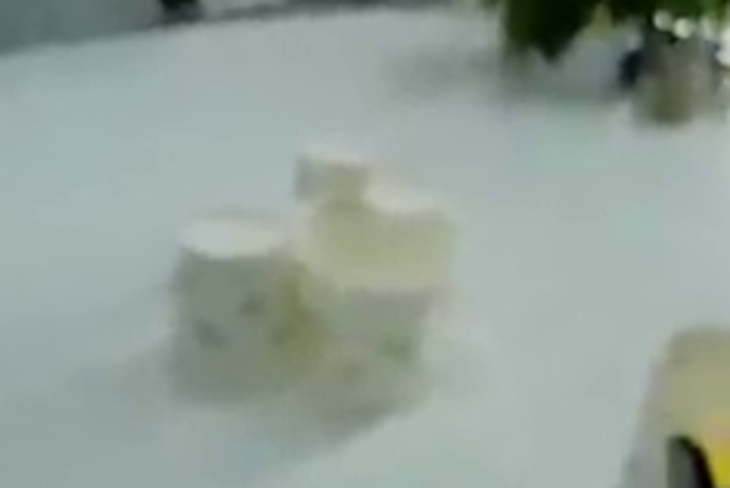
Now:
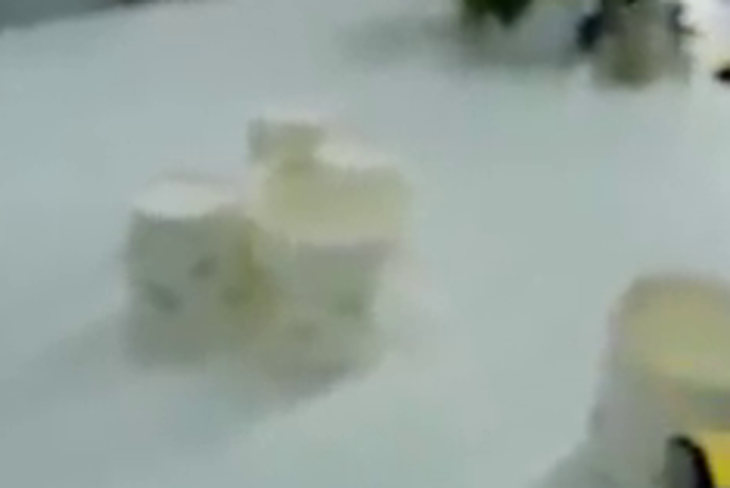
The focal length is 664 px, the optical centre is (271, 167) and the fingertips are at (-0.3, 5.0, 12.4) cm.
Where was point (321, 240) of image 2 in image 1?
[370, 286]
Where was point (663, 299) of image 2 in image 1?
[702, 351]
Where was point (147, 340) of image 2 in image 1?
[190, 374]
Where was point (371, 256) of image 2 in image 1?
[419, 303]
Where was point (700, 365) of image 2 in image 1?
out of view
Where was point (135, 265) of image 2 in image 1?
[180, 301]
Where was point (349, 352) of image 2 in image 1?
[394, 391]
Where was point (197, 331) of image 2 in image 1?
[241, 367]
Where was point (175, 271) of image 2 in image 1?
[222, 309]
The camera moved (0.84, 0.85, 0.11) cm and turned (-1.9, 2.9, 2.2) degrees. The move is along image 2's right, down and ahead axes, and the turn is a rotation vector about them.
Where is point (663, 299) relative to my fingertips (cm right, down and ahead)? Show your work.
Match in image 1: (702, 351)
Lens distortion: too large to triangulate
Depth by eye: about 22.6 cm
Right of the camera: about 15.5 cm
Down from the camera: about 5.2 cm
From the fingertips = (right, down, depth) - fingertips = (15.5, 5.2, 22.6) - (-0.3, 5.0, 12.4) = (15.8, 0.2, 10.2) cm
Is that point where the fingertips would close? no
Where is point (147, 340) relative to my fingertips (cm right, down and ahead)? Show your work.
Match in image 1: (190, 374)
Lens distortion: small
Without the rotation = (190, 374) rotated by (1.9, -2.9, -2.2) degrees = (164, 355)
Parallax in x = 164 - 147 = 17 px
Pixels from centre = 164 - 271 = -107 px
Depth = (focal length * move right - pixels from centre * move ahead) / parallax = (664 * 0.84 - (-107) * 0.11) / 17 = (557.76 - (-11.77)) / 17 = 569.53 / 17 = 33.5 cm
Right of the camera: about -6.5 cm
Down from the camera: about 9.0 cm
From the fingertips = (right, down, depth) - fingertips = (-6.5, 9.0, 33.5) - (-0.3, 5.0, 12.4) = (-6.2, 4.0, 21.1) cm
Is that point where the fingertips would close? no
